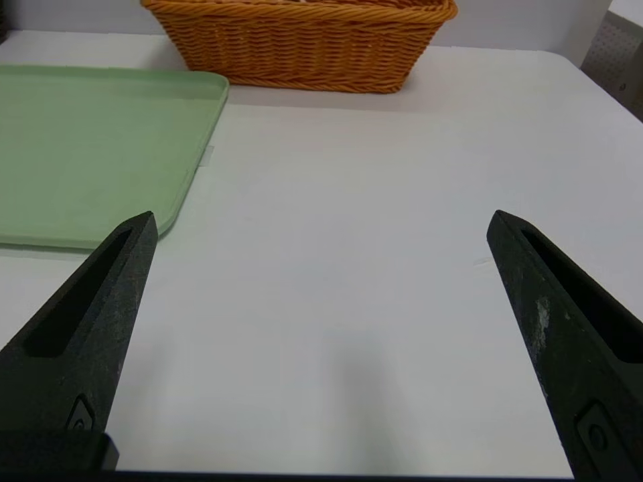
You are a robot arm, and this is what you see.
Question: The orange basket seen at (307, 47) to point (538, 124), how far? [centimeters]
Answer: About 23 cm

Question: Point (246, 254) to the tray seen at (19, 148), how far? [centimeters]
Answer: About 23 cm

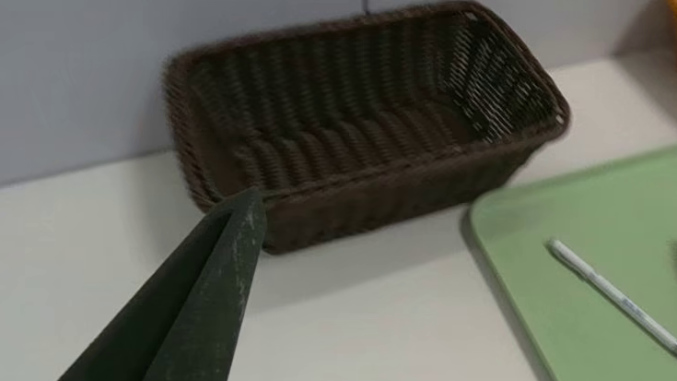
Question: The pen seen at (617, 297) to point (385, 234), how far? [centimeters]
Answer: About 20 cm

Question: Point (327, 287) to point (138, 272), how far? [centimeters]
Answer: About 16 cm

